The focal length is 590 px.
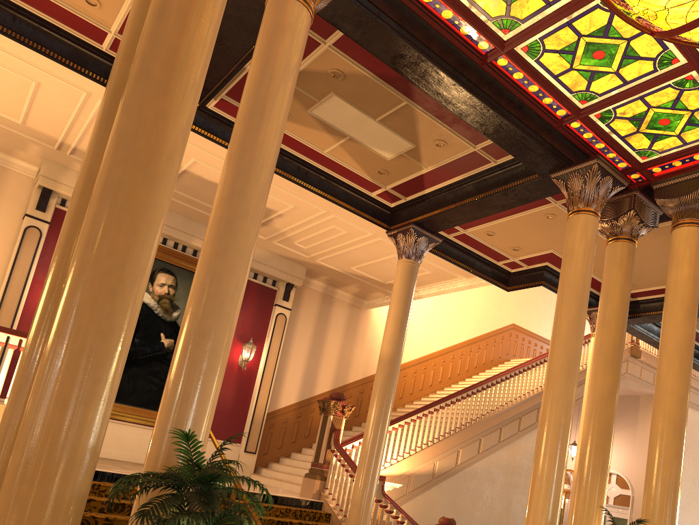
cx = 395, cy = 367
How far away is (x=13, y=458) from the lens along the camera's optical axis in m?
2.62

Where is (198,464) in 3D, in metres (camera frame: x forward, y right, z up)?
(3.21, -1.06, -0.52)

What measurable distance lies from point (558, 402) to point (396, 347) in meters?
3.24

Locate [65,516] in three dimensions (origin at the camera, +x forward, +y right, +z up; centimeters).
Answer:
(263, -146, -66)

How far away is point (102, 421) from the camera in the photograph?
9.08ft

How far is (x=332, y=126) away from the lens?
7.45m

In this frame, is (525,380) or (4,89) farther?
(525,380)

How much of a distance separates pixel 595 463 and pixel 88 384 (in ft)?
18.2

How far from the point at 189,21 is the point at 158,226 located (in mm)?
1073

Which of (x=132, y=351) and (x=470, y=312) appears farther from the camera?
(x=470, y=312)

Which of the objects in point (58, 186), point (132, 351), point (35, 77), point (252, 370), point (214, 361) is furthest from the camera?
point (252, 370)

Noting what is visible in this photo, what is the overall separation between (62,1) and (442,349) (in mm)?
12016

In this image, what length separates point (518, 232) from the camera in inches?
372

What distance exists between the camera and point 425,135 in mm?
7323

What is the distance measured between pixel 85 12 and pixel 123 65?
3.54 m

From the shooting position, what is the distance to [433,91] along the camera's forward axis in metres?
6.01

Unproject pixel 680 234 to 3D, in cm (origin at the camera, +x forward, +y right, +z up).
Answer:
(663, 315, 149)

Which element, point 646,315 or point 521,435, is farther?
point 521,435

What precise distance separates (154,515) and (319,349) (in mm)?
11320

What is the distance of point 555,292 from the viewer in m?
10.9

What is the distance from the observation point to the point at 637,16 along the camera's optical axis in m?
4.78

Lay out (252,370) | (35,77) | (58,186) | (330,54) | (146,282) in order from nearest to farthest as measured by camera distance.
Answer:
(146,282) < (330,54) < (35,77) < (58,186) < (252,370)

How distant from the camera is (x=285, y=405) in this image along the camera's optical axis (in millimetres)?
13533
